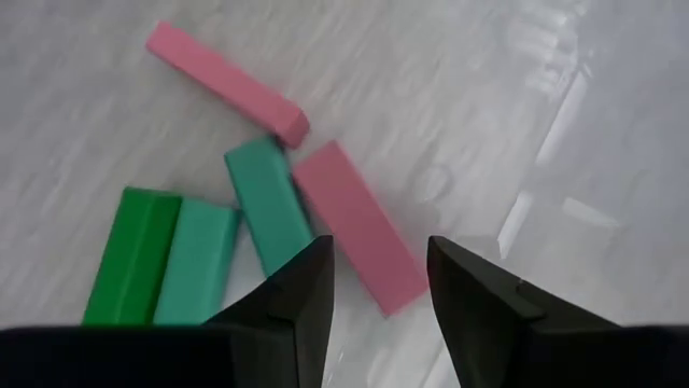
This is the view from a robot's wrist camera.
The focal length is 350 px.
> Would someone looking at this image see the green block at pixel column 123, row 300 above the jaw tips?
No.
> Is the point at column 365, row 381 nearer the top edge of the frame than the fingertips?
No.
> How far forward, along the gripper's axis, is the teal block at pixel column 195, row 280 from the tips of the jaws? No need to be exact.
3 cm forward.
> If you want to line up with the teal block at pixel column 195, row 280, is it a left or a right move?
Easy: left.
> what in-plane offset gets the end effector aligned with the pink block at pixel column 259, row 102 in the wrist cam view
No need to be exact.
It needs 5 cm left and 4 cm up.
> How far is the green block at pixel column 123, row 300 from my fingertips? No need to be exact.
I'd put it at 11 cm.
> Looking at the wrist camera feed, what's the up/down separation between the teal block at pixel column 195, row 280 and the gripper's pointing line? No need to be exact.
3 cm down.
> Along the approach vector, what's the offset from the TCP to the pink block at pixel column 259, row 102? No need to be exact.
5 cm.
